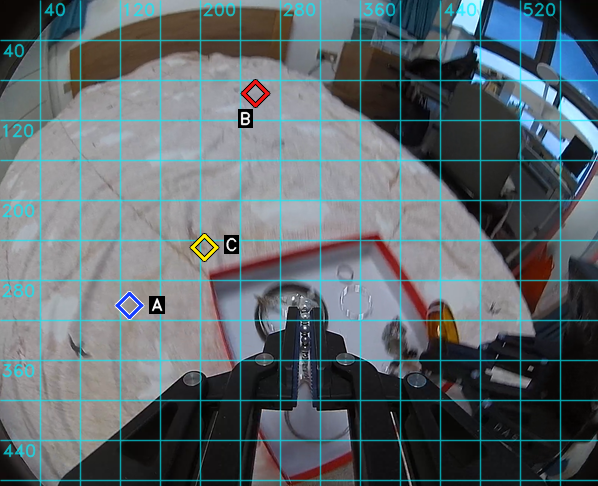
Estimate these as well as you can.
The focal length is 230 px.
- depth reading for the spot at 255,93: 670 millimeters
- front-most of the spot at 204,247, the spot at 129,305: the spot at 129,305
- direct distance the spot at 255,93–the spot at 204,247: 711 millimeters
